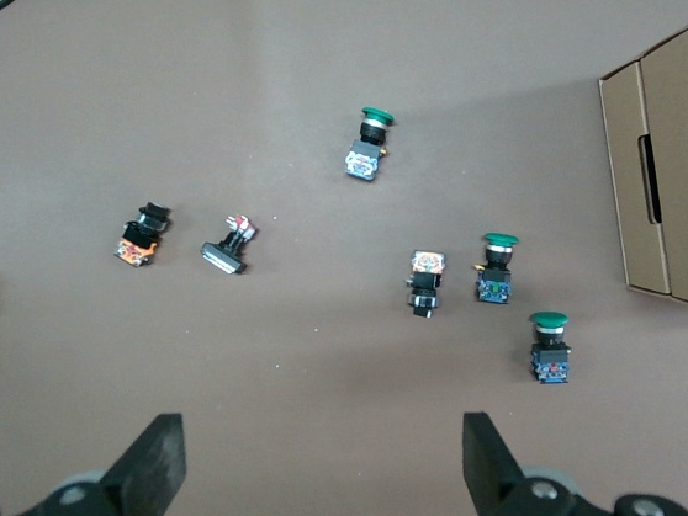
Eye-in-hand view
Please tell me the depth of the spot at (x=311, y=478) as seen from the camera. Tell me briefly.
About 23.6 inches.
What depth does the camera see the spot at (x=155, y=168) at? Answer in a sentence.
It's roughly 23.1 inches from the lens.
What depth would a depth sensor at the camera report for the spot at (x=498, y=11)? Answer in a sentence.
The spot at (x=498, y=11) sits about 21.2 inches away.
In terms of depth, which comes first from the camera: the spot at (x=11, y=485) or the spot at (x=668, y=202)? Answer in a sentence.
The spot at (x=668, y=202) is closer to the camera.
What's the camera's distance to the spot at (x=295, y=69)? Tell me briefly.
About 22.2 inches.
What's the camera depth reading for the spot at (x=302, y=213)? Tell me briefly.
Roughly 22.7 inches.
